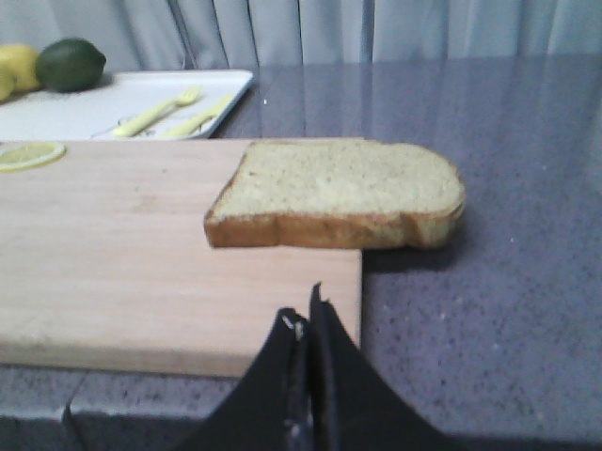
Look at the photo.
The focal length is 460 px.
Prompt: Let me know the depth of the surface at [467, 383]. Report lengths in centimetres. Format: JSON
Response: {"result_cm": 18.7}

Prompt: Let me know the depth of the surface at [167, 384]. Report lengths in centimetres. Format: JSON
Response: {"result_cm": 19.6}

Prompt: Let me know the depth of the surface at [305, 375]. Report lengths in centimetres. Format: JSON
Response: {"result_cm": 9.1}

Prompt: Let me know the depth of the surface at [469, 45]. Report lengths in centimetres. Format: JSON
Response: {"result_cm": 69.6}

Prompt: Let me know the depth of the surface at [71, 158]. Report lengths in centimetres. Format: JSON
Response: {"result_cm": 39.0}

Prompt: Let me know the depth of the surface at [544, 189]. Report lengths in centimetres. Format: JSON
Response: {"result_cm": 32.9}

